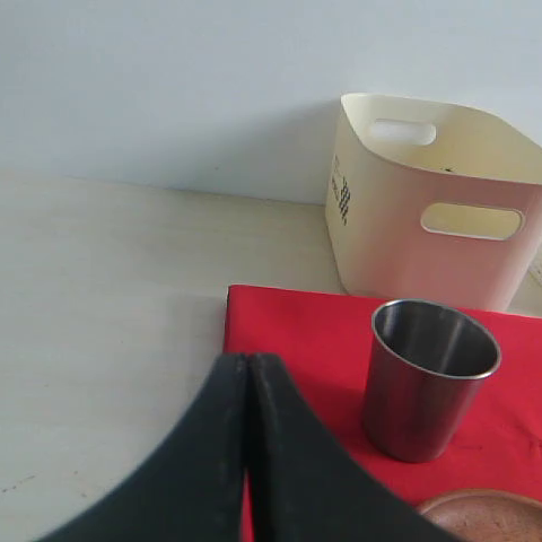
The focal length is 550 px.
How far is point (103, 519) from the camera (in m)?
0.06
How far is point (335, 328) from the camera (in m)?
0.43
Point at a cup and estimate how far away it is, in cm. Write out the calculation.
Location: (434, 355)
Endpoints: (371, 439), (455, 309)
Size in the image = √((455 − 371)² + (439 − 309)²) = 155 px
Physical size ≈ 9.7 cm
Distance = focal length × physical size ÷ size in the image = 550 × 9.7 ÷ 155 = 34.4 cm
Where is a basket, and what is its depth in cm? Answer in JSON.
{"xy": [444, 198], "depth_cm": 43.4}
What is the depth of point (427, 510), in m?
0.30
